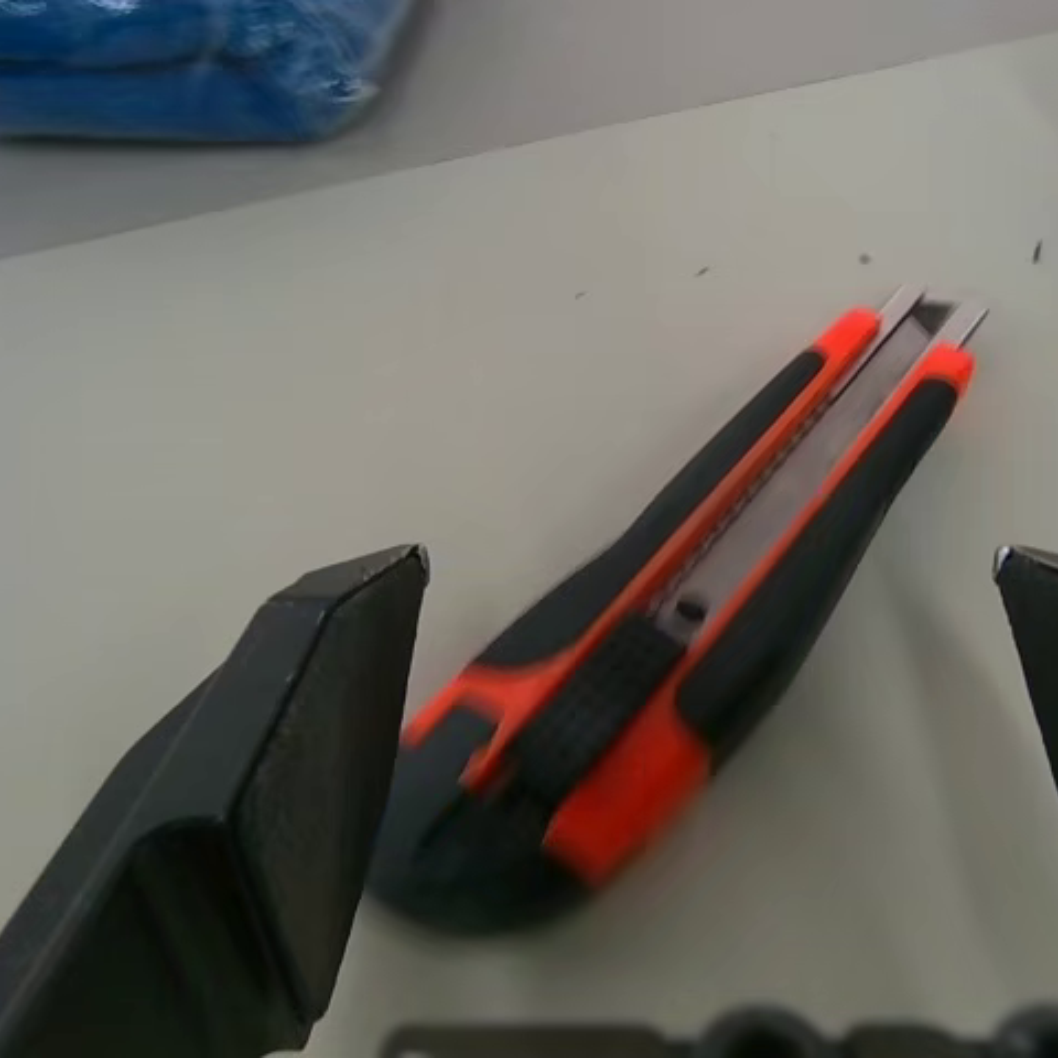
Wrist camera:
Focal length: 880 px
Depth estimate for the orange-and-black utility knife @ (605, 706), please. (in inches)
4.6 inches
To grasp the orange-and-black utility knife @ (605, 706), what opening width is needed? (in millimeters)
35 millimeters
